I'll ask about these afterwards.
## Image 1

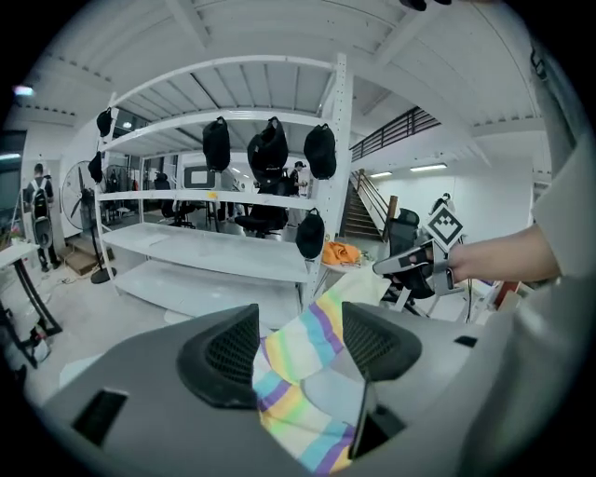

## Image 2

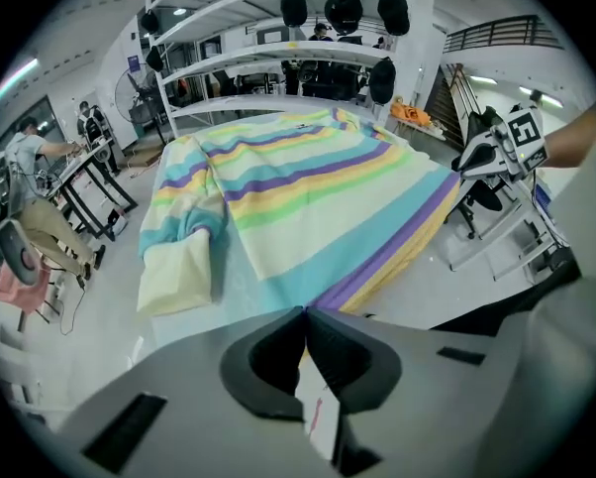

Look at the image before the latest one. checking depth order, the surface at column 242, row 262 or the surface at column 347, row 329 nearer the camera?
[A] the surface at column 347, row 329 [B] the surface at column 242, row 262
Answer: A
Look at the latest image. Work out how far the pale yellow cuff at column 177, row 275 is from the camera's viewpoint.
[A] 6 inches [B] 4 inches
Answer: B
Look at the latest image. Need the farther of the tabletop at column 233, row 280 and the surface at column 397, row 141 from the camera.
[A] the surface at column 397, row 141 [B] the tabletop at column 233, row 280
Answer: A
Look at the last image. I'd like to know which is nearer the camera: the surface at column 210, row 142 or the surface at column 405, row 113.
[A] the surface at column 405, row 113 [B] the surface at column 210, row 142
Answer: B
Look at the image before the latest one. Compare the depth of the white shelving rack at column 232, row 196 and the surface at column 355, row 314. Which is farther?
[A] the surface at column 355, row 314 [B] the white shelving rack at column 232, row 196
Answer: B
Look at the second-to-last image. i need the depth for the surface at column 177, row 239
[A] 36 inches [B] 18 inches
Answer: A
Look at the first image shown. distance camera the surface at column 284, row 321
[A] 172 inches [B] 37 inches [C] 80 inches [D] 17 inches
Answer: B
